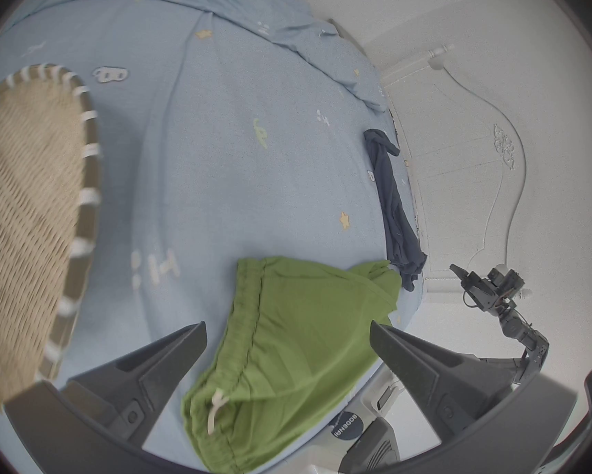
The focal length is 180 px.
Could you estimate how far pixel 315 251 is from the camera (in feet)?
0.951

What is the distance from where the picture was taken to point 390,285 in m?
0.384

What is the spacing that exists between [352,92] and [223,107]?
568 millimetres

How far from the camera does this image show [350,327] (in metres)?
0.232

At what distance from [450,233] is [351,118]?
0.746 metres

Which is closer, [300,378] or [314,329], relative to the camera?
[300,378]

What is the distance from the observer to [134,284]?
123 mm

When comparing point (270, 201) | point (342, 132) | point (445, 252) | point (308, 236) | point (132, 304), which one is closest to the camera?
point (132, 304)

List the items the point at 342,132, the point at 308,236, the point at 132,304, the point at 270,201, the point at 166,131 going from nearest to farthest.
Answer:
the point at 132,304 → the point at 166,131 → the point at 270,201 → the point at 308,236 → the point at 342,132

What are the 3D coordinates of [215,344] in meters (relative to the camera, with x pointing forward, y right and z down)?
(0.166, -0.087, 0.118)

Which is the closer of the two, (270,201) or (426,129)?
(270,201)

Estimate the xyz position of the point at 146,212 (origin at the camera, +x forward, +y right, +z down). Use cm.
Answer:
(13.9, -14.4, -2.5)

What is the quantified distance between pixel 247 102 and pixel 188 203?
0.623 ft

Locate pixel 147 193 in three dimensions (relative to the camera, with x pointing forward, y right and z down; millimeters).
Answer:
(141, -146, -44)

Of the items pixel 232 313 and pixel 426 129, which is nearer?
pixel 232 313

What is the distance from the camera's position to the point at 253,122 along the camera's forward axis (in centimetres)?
23.9

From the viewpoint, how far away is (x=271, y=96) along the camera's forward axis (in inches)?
10.65

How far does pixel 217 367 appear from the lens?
0.432 feet

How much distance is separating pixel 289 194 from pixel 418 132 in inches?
40.33

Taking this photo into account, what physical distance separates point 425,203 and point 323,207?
82.8cm

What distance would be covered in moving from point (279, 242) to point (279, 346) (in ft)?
0.432

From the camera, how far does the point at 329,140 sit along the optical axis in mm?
370

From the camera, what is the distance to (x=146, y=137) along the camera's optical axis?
0.140 metres
